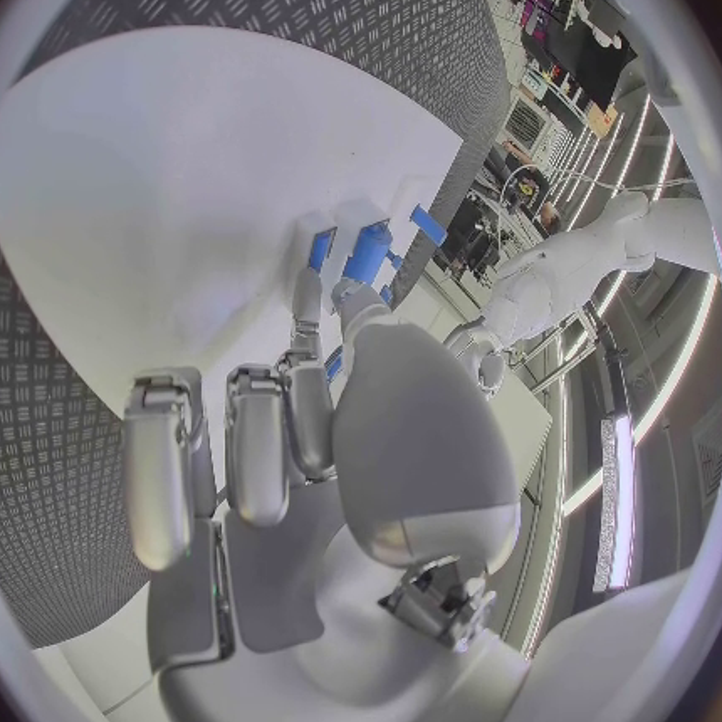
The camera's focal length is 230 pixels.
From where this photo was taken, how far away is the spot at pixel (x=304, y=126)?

approx. 69 millimeters

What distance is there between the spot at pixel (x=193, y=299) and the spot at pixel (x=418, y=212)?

approx. 226 millimeters

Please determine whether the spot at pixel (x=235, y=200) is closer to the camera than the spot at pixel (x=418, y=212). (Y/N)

Y

